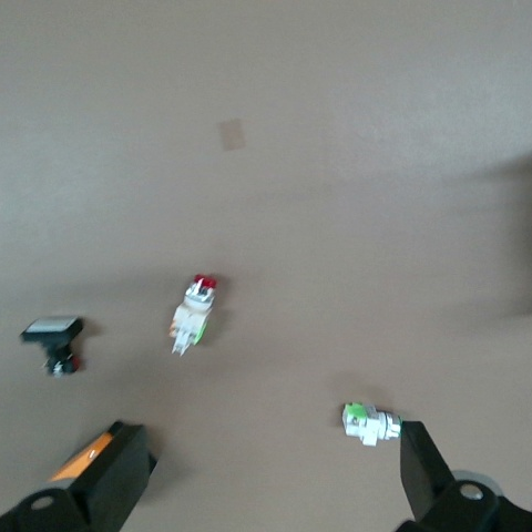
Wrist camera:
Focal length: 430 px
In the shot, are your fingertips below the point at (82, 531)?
No.
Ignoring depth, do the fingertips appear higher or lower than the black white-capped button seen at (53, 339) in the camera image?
In the camera image, the fingertips appear lower than the black white-capped button seen at (53, 339).
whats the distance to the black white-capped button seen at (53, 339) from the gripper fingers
The fingertips are 0.373 metres from the black white-capped button seen at (53, 339).
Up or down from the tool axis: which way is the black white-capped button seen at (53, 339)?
For pointing at the black white-capped button seen at (53, 339), the required vertical shift in the tool frame is down.
